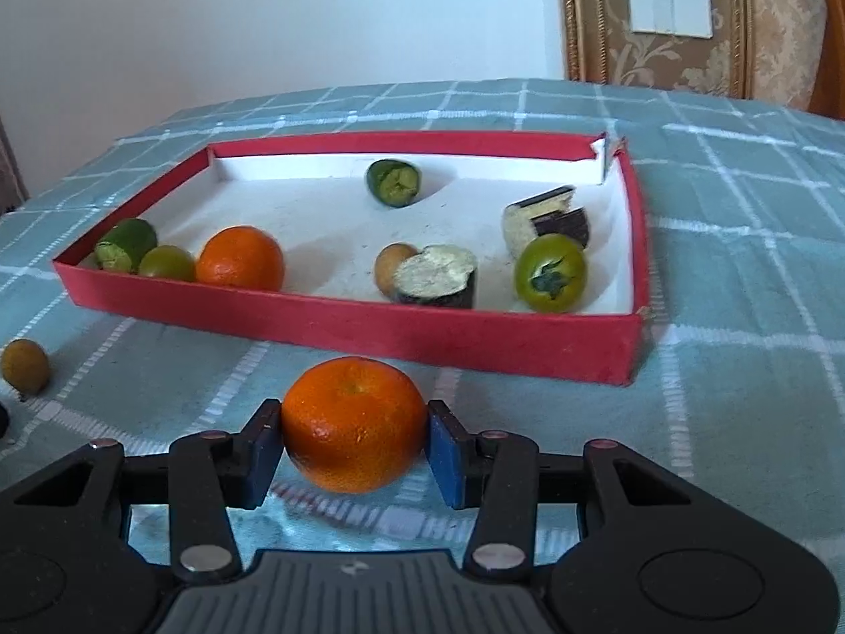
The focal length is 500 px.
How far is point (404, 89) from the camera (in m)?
0.603
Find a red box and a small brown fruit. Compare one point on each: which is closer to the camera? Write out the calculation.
Red box: pixel (597, 348), depth ≈ 16.0 cm
Small brown fruit: pixel (393, 255), depth ≈ 22.2 cm
Depths: 16.0 < 22.2
Closer to the camera: red box
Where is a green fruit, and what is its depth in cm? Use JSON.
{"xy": [549, 270], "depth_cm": 19.0}
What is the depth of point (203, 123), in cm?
59.9
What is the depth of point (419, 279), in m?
0.194
